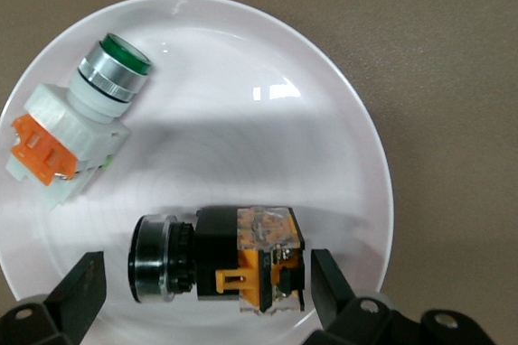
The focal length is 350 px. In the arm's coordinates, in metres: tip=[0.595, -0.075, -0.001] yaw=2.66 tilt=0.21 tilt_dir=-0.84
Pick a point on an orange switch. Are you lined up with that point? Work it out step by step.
Orange switch: pixel (215, 259)
Spot straight below the gripper: (207, 256)
Gap right in the picture ≈ 0.011 m
Gap up in the picture ≈ 0.012 m
Picture right, in the arm's axes = (cos(yaw), sin(yaw)) = (cos(2.66), sin(2.66)) = (-0.886, 0.463)
Picture up, in the arm's axes = (-sin(yaw), cos(yaw)) = (-0.463, -0.886)
Move = gap right × picture right + gap up × picture up = 0.011 × (-0.886, 0.463) + 0.012 × (-0.463, -0.886) = (-0.015, -0.006) m
Goal = tip + move = (0.595, -0.075) + (-0.015, -0.006) = (0.580, -0.081) m
Length of the move = √((-0.015)² + (-0.006)²) = 0.016 m
Lined up (within 0.02 m)? 0.016 < 0.02, so yes
